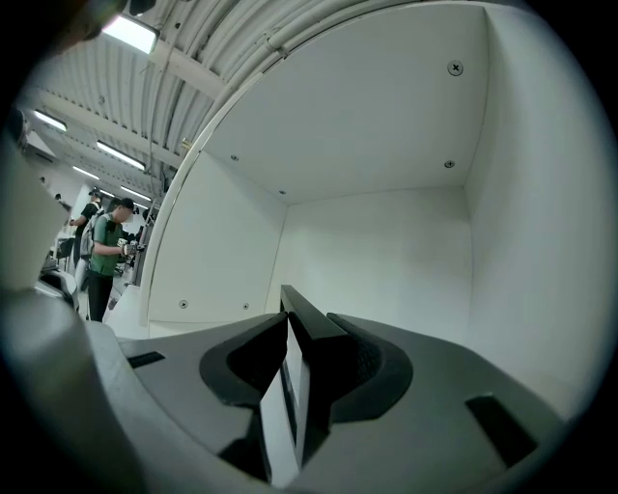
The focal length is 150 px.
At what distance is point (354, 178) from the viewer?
0.745ft

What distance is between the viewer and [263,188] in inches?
12.30

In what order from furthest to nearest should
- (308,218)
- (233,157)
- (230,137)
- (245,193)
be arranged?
1. (308,218)
2. (245,193)
3. (233,157)
4. (230,137)

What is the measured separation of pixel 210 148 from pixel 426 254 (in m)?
0.386

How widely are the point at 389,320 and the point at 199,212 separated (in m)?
0.348

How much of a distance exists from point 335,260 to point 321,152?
18.0cm

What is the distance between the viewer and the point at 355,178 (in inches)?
9.02

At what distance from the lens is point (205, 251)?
22.2 cm

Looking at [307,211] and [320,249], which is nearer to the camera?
[320,249]

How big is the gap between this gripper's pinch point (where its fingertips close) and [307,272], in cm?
18.3

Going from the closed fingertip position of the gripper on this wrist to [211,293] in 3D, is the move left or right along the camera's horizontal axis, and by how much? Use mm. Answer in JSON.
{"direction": "left", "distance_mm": 172}

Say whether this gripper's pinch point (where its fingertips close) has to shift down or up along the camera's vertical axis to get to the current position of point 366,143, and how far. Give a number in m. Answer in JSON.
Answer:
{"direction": "up", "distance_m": 0.180}

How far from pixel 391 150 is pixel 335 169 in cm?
8.9

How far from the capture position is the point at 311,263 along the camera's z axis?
290 mm

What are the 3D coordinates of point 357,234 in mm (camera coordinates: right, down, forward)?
(84, -15, 251)

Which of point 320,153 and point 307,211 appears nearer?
point 320,153

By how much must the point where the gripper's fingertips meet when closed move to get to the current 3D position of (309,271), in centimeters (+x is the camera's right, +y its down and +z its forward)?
(0.6, 0.3, 18.1)

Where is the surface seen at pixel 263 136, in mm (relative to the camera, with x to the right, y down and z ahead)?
(-67, -152, 175)

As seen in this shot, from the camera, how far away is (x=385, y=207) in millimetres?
233

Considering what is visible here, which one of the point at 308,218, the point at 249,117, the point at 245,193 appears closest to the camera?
the point at 249,117

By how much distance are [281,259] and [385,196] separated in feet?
0.844

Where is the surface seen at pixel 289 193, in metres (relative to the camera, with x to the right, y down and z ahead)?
(-0.047, -0.113, 0.318)

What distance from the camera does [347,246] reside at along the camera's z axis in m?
0.257

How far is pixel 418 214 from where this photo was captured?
0.199 m

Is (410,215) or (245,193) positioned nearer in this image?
(410,215)

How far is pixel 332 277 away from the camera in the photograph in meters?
0.257

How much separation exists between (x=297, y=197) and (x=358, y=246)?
179 mm
